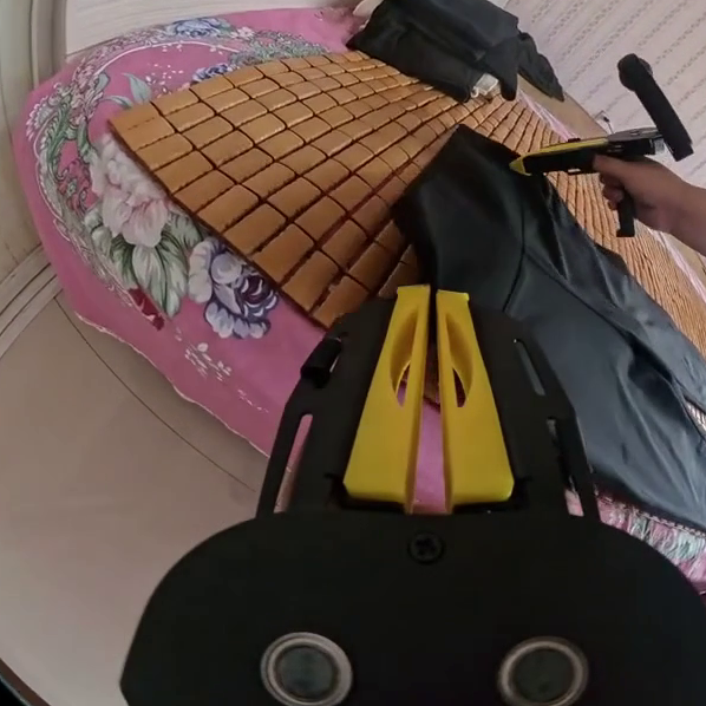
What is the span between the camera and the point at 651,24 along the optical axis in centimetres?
61.3

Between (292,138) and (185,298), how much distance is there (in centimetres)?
16.0

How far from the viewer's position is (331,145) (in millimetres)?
261

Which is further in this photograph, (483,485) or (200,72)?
(200,72)

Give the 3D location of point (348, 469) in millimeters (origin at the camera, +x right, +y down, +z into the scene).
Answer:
(-2, 25, 72)

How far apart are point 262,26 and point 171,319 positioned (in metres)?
0.423

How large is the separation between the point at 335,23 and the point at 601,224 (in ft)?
2.055

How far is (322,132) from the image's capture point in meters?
0.266

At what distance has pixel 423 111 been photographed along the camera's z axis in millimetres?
350

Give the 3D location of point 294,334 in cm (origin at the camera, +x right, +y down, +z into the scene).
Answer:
(-3.6, -1.1, 20.9)

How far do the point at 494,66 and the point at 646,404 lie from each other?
595mm

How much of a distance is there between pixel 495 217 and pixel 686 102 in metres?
2.027

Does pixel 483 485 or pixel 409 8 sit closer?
pixel 483 485

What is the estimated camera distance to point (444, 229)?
26.0 cm

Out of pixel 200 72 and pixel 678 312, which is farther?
pixel 678 312

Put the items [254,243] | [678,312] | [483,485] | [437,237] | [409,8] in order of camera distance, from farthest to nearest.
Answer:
[678,312] → [409,8] → [437,237] → [254,243] → [483,485]

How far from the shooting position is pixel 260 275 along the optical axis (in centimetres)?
20.5

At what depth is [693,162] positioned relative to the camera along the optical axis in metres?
0.995

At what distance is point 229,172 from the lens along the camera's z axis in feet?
0.712

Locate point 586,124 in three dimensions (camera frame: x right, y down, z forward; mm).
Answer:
(975, -975, 954)

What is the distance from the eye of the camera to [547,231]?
31.9 centimetres

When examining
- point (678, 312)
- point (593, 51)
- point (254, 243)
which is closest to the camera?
point (254, 243)

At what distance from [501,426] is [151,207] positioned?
243mm
